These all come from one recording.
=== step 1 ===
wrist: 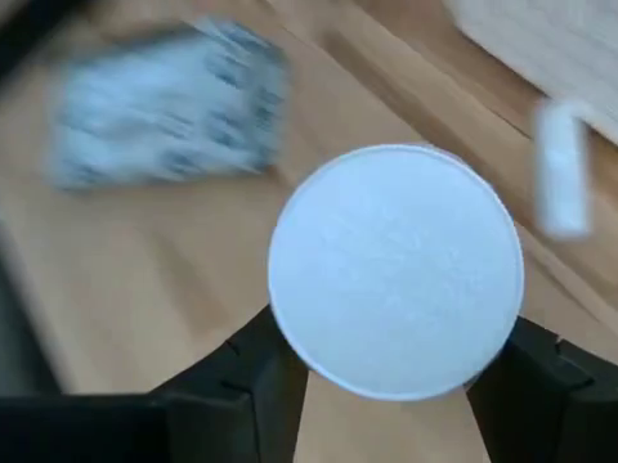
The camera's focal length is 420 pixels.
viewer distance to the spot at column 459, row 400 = 232 millimeters
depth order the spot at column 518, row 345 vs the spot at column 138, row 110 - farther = the spot at column 138, row 110
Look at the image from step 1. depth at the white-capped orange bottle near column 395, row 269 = 73 millimeters
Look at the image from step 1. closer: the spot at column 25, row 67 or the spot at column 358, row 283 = the spot at column 358, row 283
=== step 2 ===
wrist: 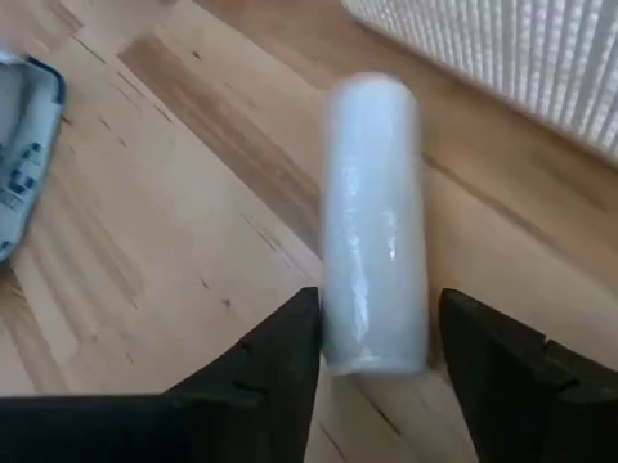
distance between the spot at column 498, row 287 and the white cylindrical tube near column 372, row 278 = 35 millimeters
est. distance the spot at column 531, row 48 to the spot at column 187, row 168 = 122 millimeters
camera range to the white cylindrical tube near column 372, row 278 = 100 millimeters
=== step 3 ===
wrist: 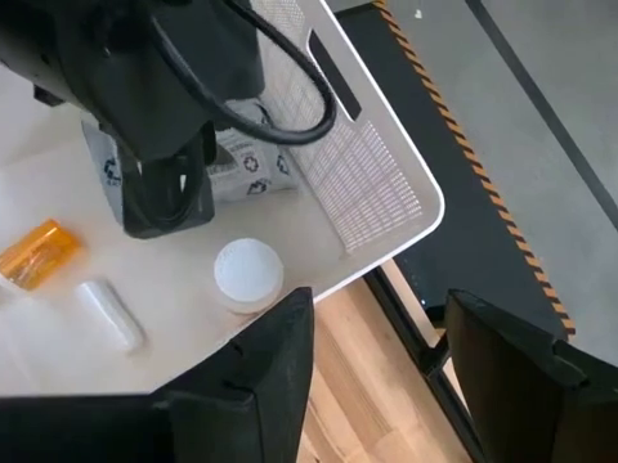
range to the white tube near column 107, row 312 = 428 millimeters
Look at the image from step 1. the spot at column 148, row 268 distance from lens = 334 millimeters
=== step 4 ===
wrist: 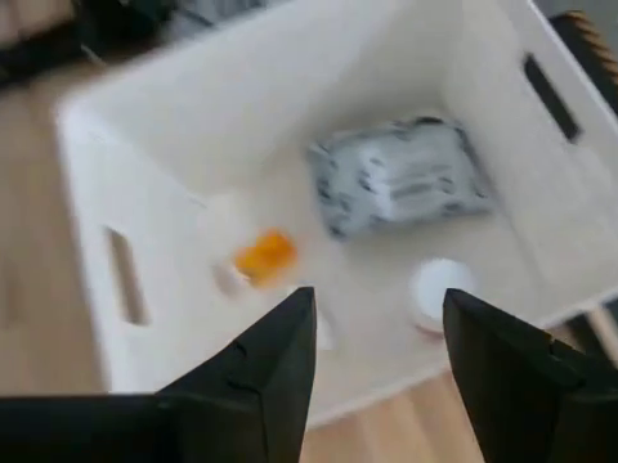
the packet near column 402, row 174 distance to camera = 431 millimeters
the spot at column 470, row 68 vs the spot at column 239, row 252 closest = the spot at column 470, row 68
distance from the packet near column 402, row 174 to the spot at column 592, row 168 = 181 millimeters
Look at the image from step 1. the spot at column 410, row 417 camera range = 240 millimeters
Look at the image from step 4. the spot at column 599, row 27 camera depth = 1573 millimeters
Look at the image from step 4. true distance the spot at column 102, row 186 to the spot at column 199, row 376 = 333 millimeters
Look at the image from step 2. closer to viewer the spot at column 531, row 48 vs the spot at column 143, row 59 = the spot at column 531, row 48
